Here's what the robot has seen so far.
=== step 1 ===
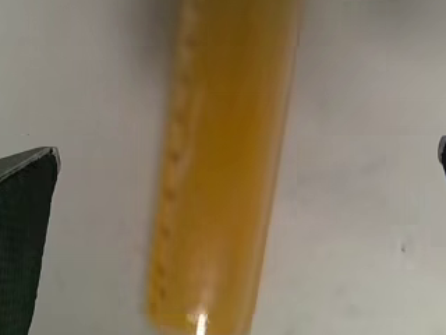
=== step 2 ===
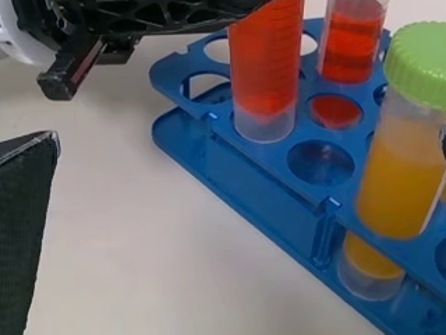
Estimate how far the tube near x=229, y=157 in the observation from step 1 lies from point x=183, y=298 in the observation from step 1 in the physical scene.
approx 0.038m

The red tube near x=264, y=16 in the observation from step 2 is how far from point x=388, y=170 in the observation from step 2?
approx 0.071m

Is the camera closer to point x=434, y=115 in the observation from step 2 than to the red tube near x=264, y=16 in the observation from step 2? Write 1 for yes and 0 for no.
1

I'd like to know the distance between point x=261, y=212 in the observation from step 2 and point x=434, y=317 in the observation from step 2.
Just about 0.082m.

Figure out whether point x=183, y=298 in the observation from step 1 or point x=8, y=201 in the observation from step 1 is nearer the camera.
Point x=8, y=201 in the observation from step 1 is closer to the camera.

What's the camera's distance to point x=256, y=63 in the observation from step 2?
0.215m, roughly.

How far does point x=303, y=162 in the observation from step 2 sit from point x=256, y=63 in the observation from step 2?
The distance is about 0.054m.

